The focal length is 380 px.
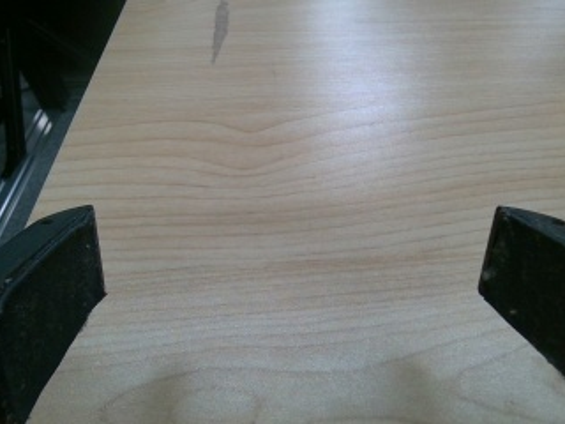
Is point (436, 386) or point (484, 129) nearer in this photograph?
point (436, 386)

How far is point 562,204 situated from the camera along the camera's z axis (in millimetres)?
157

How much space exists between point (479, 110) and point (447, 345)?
0.407ft

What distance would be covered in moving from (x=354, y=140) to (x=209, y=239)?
8.3 centimetres

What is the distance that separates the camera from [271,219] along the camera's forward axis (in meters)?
0.152

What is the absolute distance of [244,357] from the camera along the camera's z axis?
11.8 centimetres

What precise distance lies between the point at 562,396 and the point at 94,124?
0.702 feet

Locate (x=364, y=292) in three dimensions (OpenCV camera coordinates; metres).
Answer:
(0.028, 0.027, 0.133)

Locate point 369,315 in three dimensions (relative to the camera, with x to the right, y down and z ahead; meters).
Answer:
(0.028, 0.034, 0.128)

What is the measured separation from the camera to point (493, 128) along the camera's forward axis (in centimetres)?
18.6

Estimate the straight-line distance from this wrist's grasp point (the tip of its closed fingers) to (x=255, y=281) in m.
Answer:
0.034

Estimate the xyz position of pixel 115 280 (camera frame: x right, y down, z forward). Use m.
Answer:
(-0.061, 0.025, 0.135)

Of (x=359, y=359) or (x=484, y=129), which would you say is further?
(x=484, y=129)

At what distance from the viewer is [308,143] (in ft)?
0.589

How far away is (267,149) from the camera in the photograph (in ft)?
0.582

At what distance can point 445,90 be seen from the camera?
204mm

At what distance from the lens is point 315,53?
0.752 feet

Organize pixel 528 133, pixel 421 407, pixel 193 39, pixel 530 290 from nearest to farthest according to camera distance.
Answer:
pixel 530 290
pixel 421 407
pixel 528 133
pixel 193 39

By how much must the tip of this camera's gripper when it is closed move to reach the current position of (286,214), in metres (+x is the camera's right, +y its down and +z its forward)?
(0.001, -0.001, 0.042)

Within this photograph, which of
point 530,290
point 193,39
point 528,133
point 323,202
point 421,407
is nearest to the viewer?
point 530,290

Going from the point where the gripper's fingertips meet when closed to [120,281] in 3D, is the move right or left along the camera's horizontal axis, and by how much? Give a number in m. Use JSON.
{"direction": "left", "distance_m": 0.059}

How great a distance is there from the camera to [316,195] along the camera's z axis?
0.160m

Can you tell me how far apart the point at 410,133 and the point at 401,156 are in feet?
0.055

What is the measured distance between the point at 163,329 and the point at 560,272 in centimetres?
10.6

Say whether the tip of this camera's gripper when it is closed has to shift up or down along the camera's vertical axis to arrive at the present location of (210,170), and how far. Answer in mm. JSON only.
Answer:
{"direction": "up", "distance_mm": 21}

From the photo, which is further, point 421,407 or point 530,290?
point 421,407

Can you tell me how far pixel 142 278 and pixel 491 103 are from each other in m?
0.183
